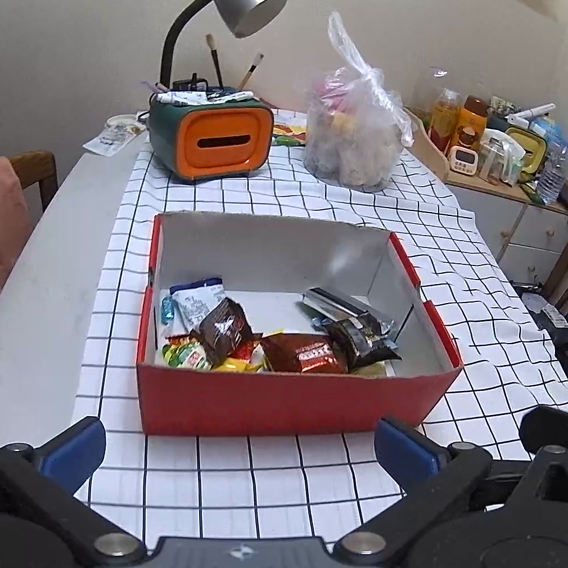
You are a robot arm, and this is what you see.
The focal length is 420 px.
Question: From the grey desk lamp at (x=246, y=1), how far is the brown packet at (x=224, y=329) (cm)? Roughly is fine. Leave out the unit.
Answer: 64

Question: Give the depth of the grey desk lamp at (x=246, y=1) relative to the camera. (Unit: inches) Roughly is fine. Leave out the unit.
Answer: 24

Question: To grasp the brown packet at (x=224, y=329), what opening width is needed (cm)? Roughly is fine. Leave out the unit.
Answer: 5

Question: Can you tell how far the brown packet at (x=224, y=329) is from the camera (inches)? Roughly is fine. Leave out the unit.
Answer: 15

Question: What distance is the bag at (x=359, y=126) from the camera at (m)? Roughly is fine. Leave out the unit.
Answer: 0.69

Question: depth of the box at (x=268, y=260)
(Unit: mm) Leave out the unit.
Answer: 502

